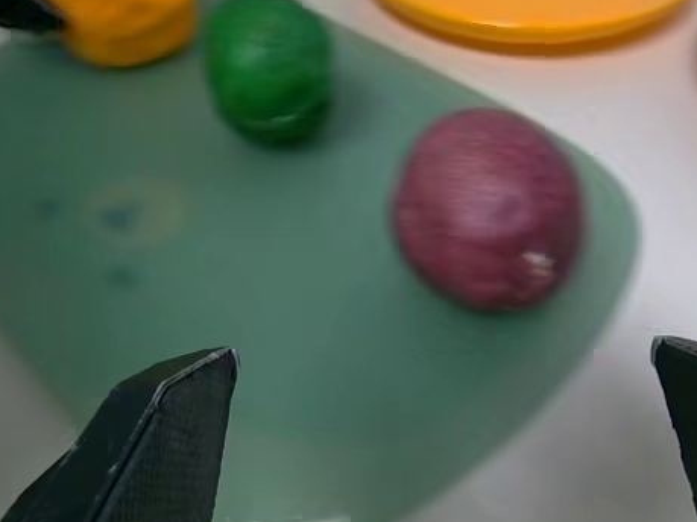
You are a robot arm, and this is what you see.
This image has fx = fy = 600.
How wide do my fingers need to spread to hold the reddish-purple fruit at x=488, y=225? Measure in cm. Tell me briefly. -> The reddish-purple fruit at x=488, y=225 is approximately 5.5cm in width.
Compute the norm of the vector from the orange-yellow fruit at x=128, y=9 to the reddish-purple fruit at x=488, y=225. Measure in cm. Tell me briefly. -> The orange-yellow fruit at x=128, y=9 and the reddish-purple fruit at x=488, y=225 are 20.3cm apart.
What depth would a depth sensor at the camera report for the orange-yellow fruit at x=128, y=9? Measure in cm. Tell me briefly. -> From the lens, the orange-yellow fruit at x=128, y=9 is about 25.9cm away.
